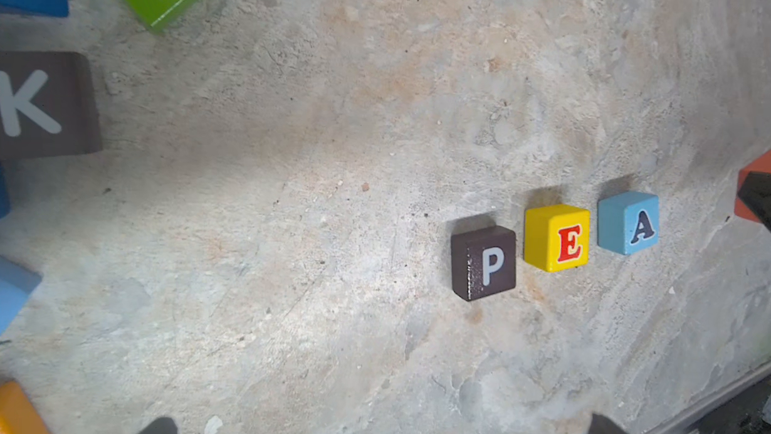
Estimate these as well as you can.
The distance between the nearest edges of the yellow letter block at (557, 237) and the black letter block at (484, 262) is 18 millimetres.
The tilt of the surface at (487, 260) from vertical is 86°.
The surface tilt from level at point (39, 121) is 2°.
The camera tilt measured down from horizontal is 62°.
